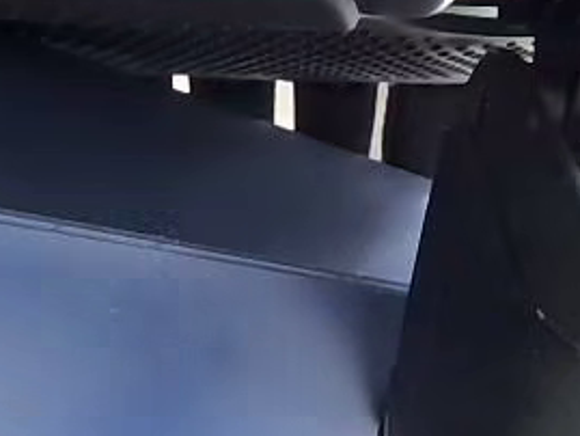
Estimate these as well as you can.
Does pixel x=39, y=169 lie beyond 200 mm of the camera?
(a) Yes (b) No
b
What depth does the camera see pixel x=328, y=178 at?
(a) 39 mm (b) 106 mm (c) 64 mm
b
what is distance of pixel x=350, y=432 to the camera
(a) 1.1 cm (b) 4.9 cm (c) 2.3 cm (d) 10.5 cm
d
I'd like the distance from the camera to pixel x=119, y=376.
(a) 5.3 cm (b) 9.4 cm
b
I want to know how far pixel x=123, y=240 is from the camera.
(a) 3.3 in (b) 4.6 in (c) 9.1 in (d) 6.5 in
a
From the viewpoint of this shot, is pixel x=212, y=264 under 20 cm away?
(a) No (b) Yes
b
